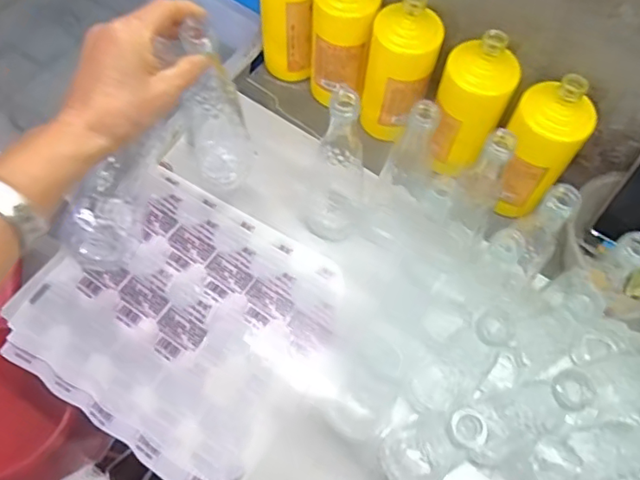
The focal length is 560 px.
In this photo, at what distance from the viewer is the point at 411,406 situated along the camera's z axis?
592 mm

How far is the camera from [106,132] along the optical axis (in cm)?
37.4

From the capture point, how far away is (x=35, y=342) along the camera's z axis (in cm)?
61.3

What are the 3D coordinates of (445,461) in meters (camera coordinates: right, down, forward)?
(0.131, 0.230, 0.578)

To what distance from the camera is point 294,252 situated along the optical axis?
0.67 meters

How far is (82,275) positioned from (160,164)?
16.4 centimetres

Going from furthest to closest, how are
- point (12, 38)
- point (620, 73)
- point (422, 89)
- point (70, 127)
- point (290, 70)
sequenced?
point (12, 38) → point (290, 70) → point (422, 89) → point (620, 73) → point (70, 127)

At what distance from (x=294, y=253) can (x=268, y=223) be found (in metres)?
0.06

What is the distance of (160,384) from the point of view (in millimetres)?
593

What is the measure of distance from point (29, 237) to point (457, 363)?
0.43m

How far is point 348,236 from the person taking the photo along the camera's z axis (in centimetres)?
67.5

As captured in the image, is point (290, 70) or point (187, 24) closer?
point (187, 24)

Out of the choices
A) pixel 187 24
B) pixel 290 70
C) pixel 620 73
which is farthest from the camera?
pixel 290 70

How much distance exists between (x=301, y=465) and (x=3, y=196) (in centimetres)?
39.3

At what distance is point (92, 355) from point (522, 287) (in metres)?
0.46

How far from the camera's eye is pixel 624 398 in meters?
0.52

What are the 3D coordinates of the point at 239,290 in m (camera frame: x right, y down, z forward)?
(-0.092, 0.057, 0.642)

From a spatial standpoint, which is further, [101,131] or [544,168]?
[544,168]

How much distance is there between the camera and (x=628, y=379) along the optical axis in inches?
20.33

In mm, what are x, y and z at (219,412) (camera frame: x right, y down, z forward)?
(-105, 180, 586)

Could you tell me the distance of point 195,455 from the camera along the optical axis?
0.57m

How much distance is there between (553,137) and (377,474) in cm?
39.5
